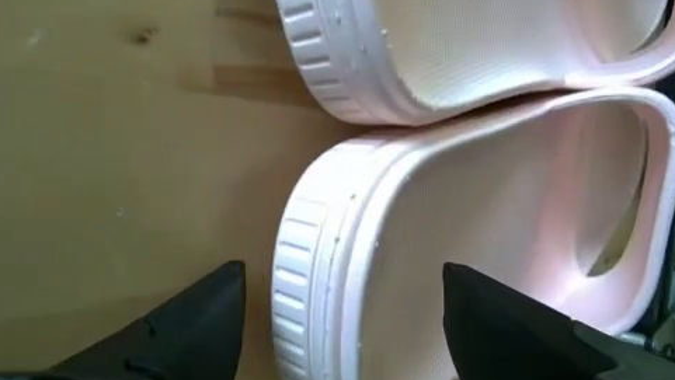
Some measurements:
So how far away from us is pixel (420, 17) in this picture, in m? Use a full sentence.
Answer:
Measured from the camera, pixel (420, 17) is 0.123 m away.
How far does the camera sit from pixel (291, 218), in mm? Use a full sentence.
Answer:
Pixel (291, 218) is at a depth of 104 mm.
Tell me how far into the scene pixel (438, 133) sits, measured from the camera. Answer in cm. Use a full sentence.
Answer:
Pixel (438, 133) appears at a camera distance of 11.9 cm.
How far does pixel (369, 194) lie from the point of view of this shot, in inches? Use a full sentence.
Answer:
Pixel (369, 194) has a depth from the camera of 3.9 in.
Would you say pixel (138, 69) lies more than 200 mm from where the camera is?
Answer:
nope
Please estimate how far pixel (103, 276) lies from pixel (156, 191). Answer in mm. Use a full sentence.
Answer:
Between pixel (103, 276) and pixel (156, 191), the distance is 21 mm.
